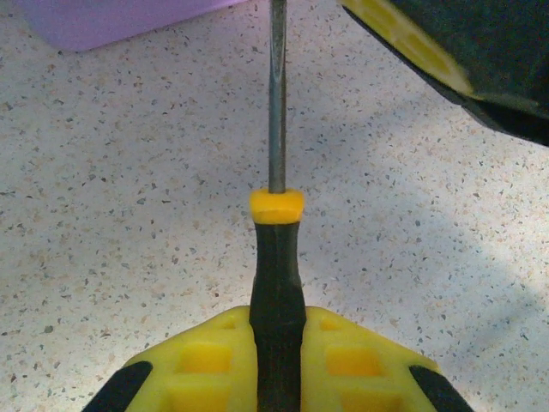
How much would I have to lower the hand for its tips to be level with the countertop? 8.4 cm.
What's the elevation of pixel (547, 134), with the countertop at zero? 12.7 cm.
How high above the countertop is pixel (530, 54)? 14.8 cm.
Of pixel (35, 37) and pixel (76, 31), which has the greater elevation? Pixel (76, 31).
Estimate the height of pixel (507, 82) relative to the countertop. 14.5 cm.
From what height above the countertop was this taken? 17.8 cm.
